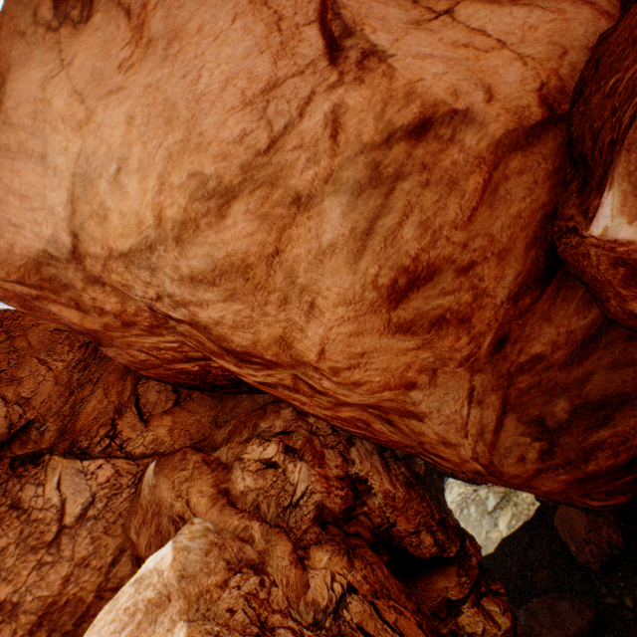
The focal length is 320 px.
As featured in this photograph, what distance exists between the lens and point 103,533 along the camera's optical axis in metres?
12.4

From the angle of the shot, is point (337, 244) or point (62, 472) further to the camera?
point (62, 472)

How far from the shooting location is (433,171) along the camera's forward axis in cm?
587

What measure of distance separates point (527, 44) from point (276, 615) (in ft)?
46.1

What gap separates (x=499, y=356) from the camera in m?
6.99

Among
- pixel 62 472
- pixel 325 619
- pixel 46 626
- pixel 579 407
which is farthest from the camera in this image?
pixel 62 472

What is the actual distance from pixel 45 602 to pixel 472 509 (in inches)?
1336

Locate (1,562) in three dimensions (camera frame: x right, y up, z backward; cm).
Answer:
(-1114, -859, -1120)

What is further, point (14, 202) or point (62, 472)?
point (62, 472)

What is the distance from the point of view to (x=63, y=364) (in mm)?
17266

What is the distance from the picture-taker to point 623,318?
600cm

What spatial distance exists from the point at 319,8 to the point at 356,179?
3.62 meters

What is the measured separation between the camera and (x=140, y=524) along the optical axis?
467 inches

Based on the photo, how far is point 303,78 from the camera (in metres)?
6.14

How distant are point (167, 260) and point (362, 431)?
8.38m

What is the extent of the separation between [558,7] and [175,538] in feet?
53.3

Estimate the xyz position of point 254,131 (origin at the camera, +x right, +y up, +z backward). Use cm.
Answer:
(-122, 356, -607)

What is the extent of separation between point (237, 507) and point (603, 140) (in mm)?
13176

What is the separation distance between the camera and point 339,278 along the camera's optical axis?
6.20 meters

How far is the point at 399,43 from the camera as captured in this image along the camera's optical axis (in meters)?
6.35

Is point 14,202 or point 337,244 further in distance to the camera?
point 14,202

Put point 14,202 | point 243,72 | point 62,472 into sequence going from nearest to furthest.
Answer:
point 243,72 < point 14,202 < point 62,472

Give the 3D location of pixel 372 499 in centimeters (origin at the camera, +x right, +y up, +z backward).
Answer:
(211, -704, -1241)
